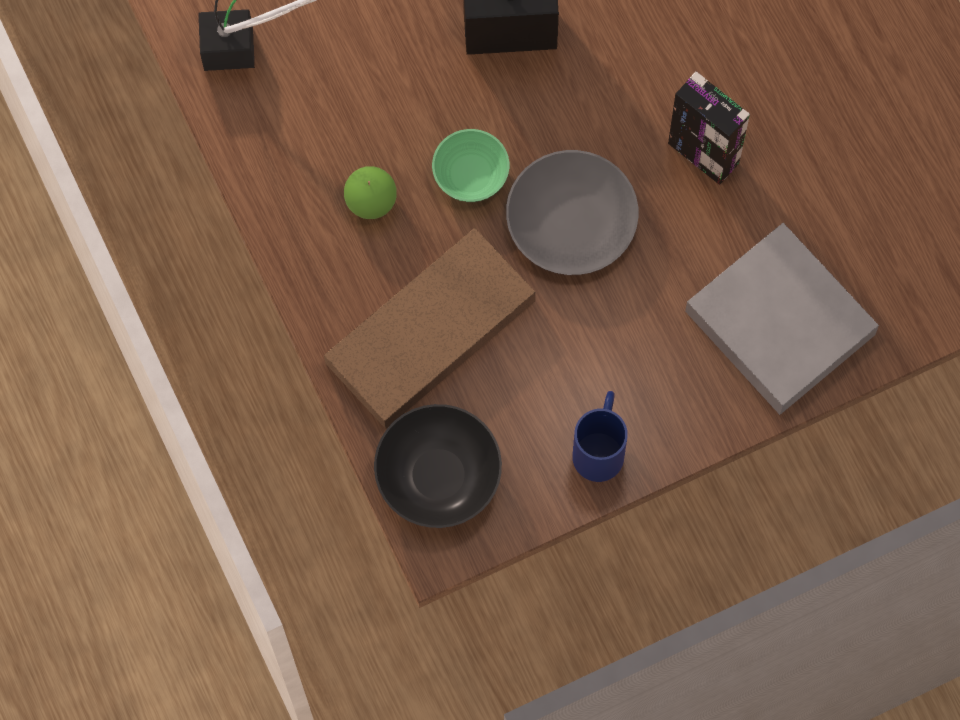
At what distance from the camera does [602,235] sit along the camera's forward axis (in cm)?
396.2

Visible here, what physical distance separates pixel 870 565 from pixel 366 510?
5.078ft

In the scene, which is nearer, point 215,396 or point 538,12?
point 538,12

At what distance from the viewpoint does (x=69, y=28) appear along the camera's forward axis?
4.937 metres

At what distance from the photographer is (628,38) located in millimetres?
4046

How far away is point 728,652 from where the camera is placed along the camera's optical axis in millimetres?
3376

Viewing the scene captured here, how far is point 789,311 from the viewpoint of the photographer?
389.0 centimetres

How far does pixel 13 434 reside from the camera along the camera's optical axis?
474.1 centimetres

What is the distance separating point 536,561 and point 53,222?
94.2cm

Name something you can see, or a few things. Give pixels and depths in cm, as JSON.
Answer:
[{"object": "mug", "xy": [600, 443], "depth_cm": 388.1}, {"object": "bowl", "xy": [437, 466], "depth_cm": 387.4}]

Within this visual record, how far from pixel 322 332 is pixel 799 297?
0.613 metres

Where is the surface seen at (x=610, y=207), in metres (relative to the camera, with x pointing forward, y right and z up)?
(3.970, 0.170, 0.198)

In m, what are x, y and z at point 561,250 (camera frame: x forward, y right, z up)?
(3.957, 0.106, 0.142)

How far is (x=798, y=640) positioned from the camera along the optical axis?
11.590 ft

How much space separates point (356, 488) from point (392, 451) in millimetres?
859

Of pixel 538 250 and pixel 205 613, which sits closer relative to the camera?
pixel 538 250

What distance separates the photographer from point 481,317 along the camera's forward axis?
3894 millimetres
